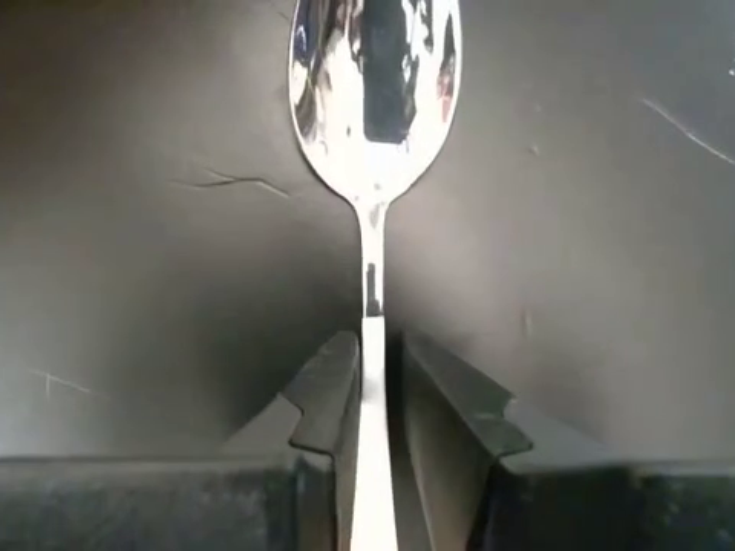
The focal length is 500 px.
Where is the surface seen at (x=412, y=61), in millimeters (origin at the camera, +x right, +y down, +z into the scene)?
(9, -44, 103)

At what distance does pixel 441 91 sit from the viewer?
10.5 cm

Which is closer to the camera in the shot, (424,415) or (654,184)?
(424,415)

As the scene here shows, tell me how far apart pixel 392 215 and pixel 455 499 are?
0.057 meters

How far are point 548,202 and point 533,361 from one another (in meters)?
0.035

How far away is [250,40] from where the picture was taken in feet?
0.343

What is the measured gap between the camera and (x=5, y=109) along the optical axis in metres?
0.101

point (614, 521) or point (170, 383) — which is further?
point (170, 383)

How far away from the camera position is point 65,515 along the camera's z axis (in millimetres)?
34

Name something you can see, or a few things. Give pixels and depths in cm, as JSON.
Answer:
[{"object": "silver spoon", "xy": [372, 61], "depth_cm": 10.2}]

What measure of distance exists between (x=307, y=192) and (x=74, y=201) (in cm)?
5.0

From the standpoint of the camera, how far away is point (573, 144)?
11.1cm

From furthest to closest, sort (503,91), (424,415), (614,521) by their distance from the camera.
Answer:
(503,91) → (424,415) → (614,521)

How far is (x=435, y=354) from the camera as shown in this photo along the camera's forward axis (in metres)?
0.093

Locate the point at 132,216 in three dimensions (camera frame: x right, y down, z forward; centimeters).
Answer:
(-5.1, -1.3, 10.3)

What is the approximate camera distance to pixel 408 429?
0.102 m

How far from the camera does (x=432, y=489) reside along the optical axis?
8.9 cm

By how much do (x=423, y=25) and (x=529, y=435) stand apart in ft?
0.269
